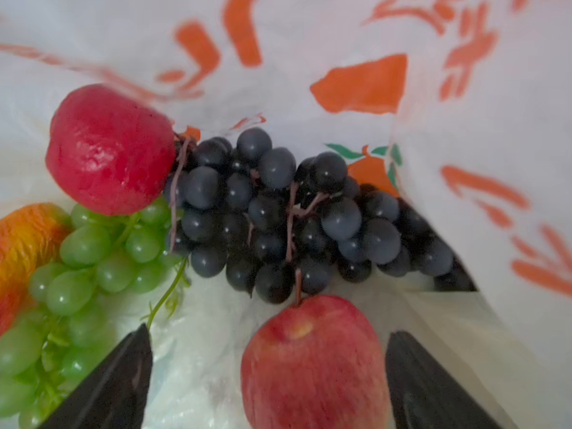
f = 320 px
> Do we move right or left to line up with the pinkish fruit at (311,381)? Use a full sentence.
For alignment with the pinkish fruit at (311,381), the direction of travel is right.
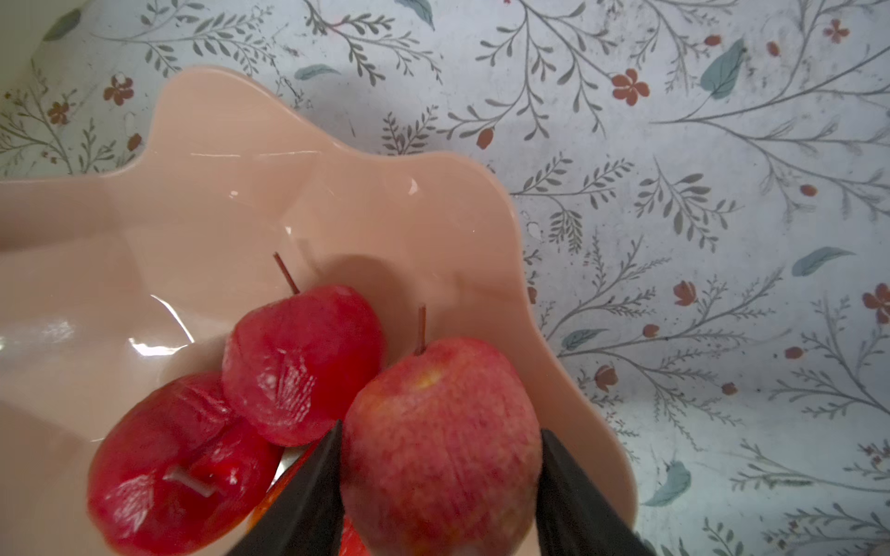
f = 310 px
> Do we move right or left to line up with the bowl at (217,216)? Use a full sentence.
For alignment with the bowl at (217,216), the direction of travel is left.
